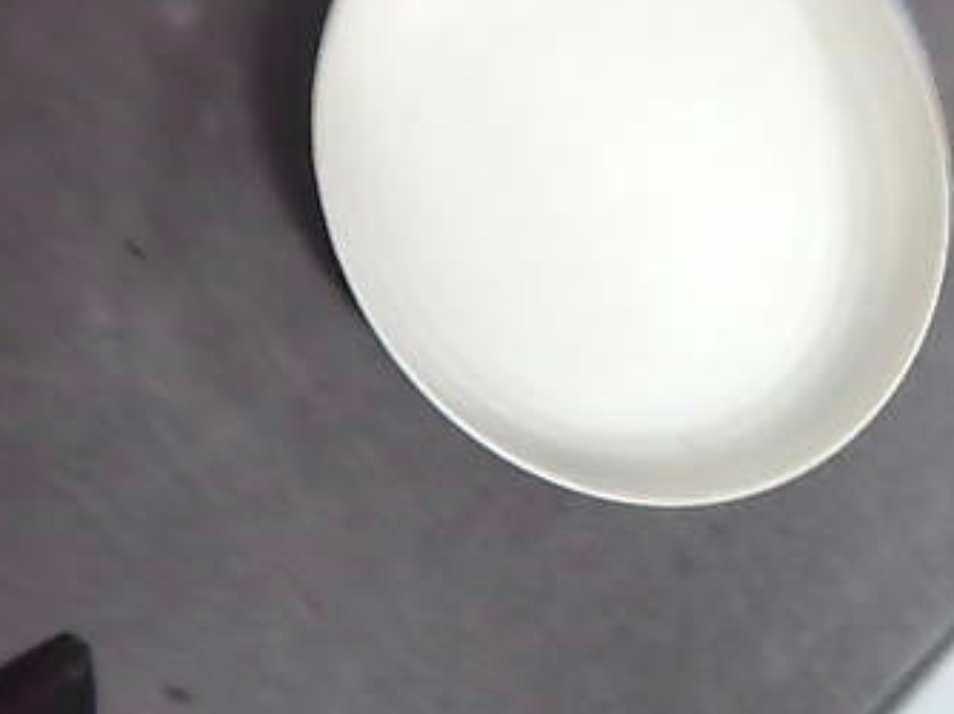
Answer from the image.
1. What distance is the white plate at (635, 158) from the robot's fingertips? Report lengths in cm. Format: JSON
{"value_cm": 29.0}
